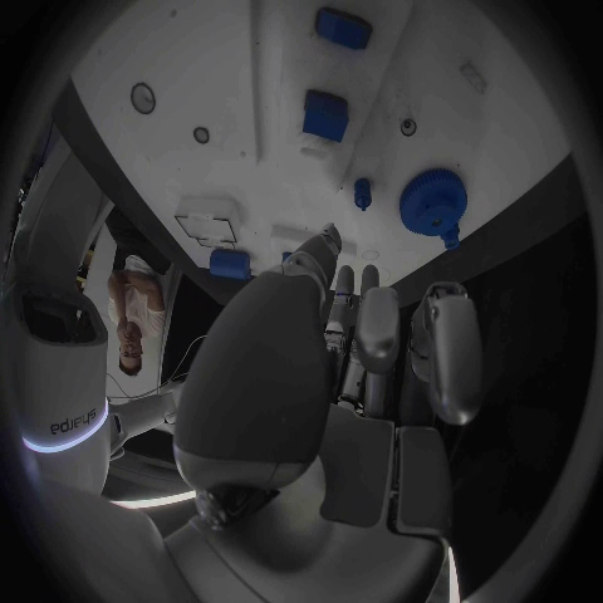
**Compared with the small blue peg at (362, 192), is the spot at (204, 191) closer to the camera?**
no

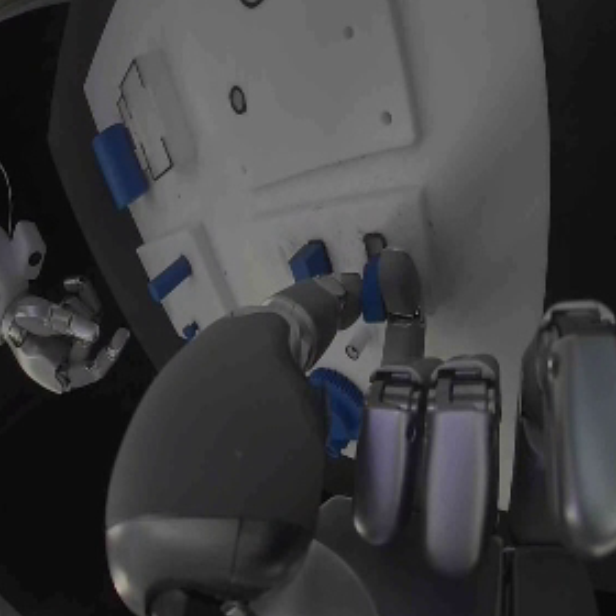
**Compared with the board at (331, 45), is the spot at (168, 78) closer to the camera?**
no

